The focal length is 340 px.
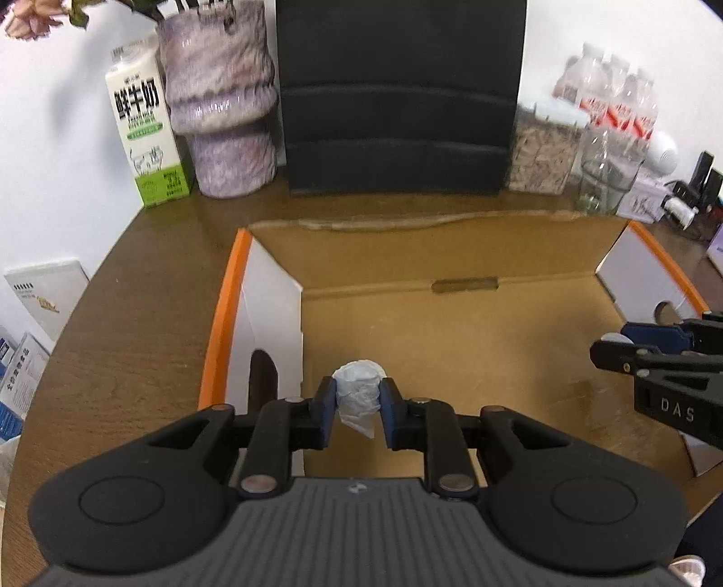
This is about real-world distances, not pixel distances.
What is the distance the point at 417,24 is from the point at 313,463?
378mm

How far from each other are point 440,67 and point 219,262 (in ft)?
0.968

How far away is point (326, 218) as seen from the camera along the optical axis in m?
0.348

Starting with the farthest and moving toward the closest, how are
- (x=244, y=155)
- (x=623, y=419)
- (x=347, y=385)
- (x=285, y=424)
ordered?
(x=244, y=155), (x=623, y=419), (x=347, y=385), (x=285, y=424)

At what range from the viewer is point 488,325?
241 mm

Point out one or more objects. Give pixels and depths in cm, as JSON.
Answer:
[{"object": "black paper bag", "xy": [398, 90], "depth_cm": 29.6}, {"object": "crumpled white paper ball", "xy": [358, 398], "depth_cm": 13.6}, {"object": "mottled purple ceramic vase", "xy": [222, 100], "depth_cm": 28.4}, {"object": "brown wooden desk", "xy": [136, 289], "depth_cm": 27.8}, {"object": "open orange-edged cardboard box", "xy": [228, 316], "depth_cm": 15.8}, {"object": "green-and-white milk carton", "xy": [147, 122], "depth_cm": 31.0}]

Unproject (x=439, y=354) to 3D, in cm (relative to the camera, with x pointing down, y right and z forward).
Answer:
(3.6, 5.5, 22.5)

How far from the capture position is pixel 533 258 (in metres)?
0.254

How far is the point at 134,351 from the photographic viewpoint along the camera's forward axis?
0.752 ft

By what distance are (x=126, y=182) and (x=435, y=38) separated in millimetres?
527

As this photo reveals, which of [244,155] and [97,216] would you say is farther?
[97,216]

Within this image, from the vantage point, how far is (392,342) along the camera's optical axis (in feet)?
0.760

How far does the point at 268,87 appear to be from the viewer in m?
0.312

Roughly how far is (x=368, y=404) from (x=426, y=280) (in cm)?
14.9

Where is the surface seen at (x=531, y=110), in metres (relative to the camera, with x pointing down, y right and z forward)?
(-0.215, 0.192, 0.297)

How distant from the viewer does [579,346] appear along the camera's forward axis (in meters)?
0.224

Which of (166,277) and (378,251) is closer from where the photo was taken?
(378,251)

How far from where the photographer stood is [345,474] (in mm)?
171
